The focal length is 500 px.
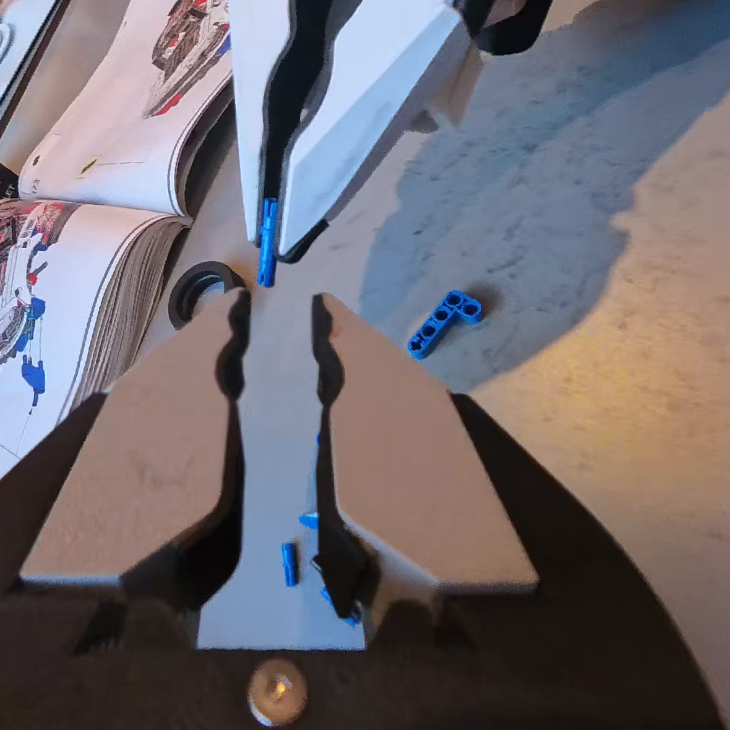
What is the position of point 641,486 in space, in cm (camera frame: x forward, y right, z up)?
(17.7, 8.4, -3.7)

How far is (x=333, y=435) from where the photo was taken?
0.284ft

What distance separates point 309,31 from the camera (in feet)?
0.388

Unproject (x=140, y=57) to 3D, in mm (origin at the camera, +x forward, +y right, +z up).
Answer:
(361, -181, 246)

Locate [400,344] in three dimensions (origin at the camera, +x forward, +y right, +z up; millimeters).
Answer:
(218, 12, 10)

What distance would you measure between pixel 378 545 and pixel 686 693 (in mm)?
35

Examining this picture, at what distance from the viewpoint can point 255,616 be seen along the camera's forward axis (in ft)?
0.662

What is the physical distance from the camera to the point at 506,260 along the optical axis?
214 millimetres

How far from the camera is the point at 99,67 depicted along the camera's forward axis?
37.9 centimetres

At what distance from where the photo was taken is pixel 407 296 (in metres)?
0.224

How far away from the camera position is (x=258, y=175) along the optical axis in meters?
0.122

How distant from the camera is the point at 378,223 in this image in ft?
0.789

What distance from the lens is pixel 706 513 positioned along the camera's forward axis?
0.170 m
